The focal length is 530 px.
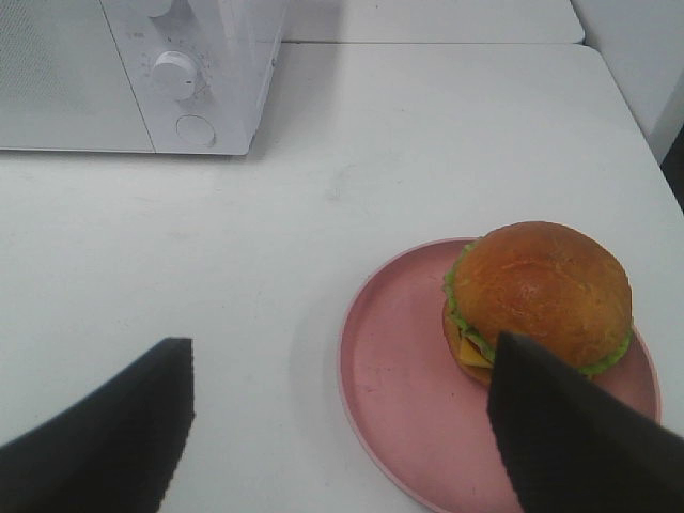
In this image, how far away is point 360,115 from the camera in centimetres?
59.4

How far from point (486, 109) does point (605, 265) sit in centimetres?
32.6

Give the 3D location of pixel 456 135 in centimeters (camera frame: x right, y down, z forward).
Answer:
(12.3, -10.7, 57.0)

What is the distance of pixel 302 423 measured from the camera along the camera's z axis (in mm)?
366

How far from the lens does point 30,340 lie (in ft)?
1.351

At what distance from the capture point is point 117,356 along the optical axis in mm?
402

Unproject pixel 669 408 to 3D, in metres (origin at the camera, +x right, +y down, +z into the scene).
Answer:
(0.225, 0.119, 0.370)

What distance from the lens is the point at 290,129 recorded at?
1.899 feet

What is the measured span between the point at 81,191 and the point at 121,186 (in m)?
0.037

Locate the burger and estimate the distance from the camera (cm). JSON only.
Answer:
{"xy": [541, 292], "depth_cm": 30.4}

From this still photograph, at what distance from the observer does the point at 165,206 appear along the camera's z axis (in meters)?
0.505

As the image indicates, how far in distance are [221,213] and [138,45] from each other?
0.157 metres

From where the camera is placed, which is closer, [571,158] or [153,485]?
[153,485]

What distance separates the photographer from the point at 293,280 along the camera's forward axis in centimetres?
44.5

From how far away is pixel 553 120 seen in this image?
58.5 cm

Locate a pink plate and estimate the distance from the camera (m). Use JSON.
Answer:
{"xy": [405, 386], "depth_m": 0.381}

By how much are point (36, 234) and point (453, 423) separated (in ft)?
1.284

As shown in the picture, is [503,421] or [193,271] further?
[193,271]

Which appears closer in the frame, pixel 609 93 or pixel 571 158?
pixel 571 158
